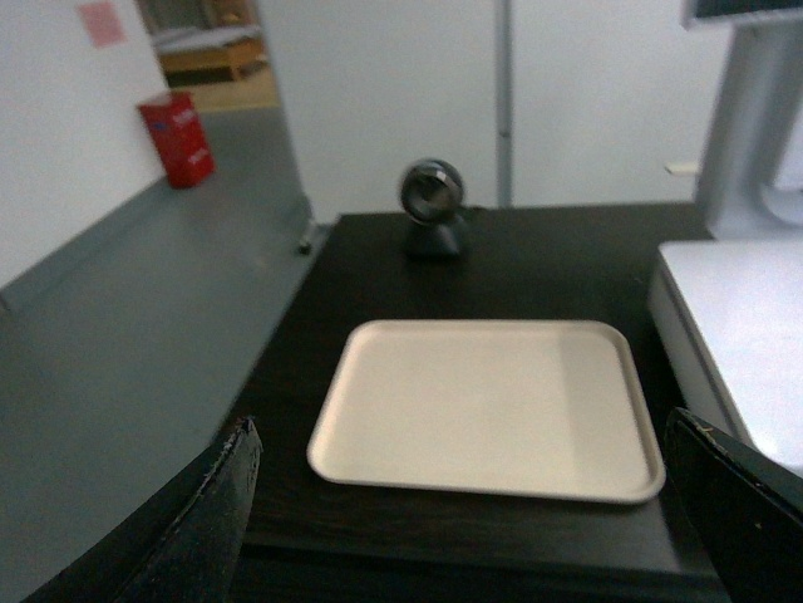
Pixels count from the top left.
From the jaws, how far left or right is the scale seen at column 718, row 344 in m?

Right 0.238 m

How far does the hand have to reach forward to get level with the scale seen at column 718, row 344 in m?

About 0.258 m

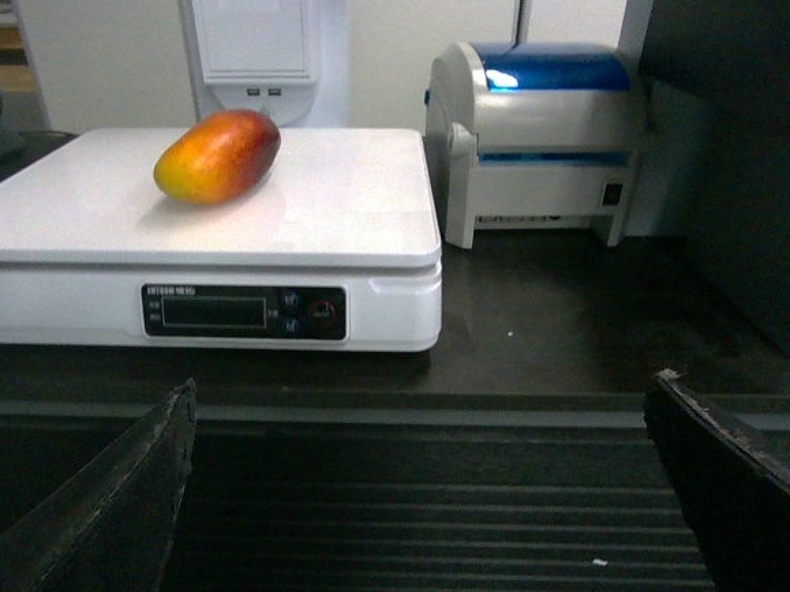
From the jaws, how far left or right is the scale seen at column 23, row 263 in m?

Left 0.232 m

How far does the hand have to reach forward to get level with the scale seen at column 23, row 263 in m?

About 0.234 m

